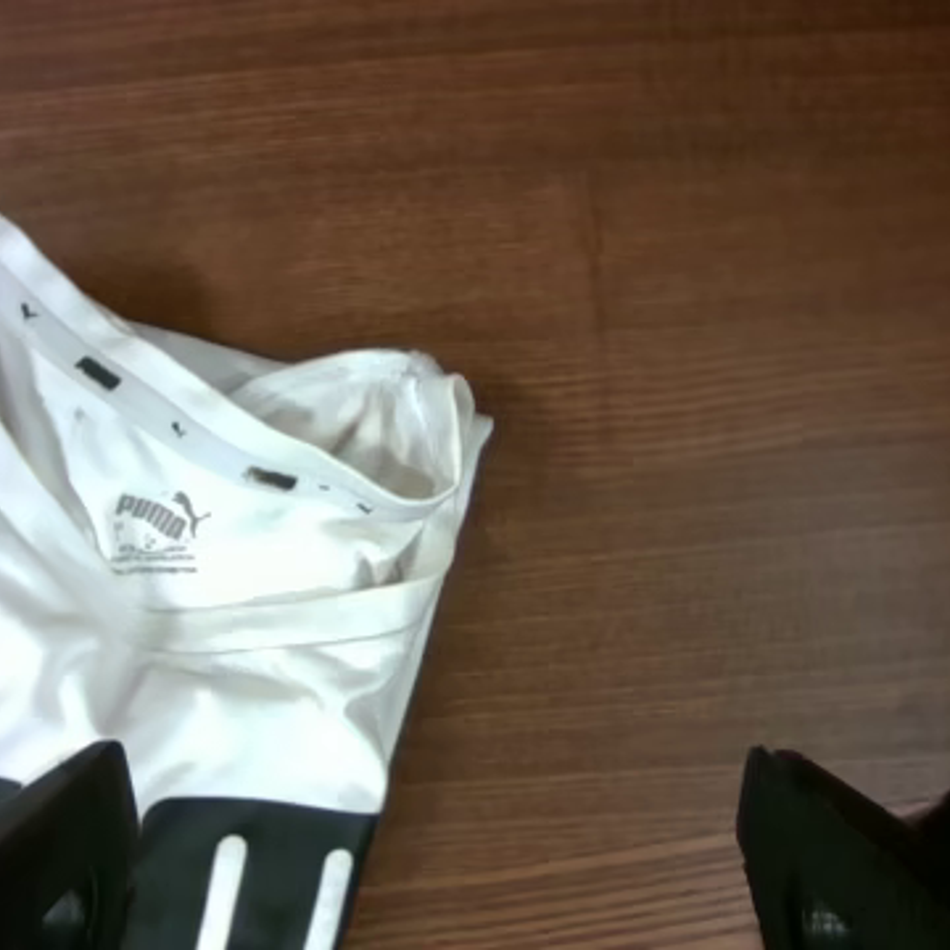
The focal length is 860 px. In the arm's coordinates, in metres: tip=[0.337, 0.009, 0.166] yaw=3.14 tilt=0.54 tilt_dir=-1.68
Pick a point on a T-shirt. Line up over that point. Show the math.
T-shirt: pixel (138, 555)
Going straight down, the gripper lands at: (422, 648)
Offset right in the picture ≈ -0.079 m
Offset up in the picture ≈ 0.026 m
Picture right, in the arm's axes = (cos(yaw), sin(yaw)) = (cos(3.14), sin(3.14)) = (-1.000, 0.002)
Picture up, in the arm's axes = (-sin(yaw), cos(yaw)) = (-0.002, -1.000)
Move = offset right * picture right + offset up * picture up = -0.079 * (-1.000, 0.002) + 0.026 * (-0.002, -1.000) = (0.079, -0.026) m
Goal = tip + move = (0.337, 0.009) + (0.079, -0.026) = (0.416, -0.017) m
Length of the move = sqrt(0.079^2 + (-0.026)^2) = 0.083 m
Lined up before the move (within 0.02 m)? 0.083 >= 0.02, so no
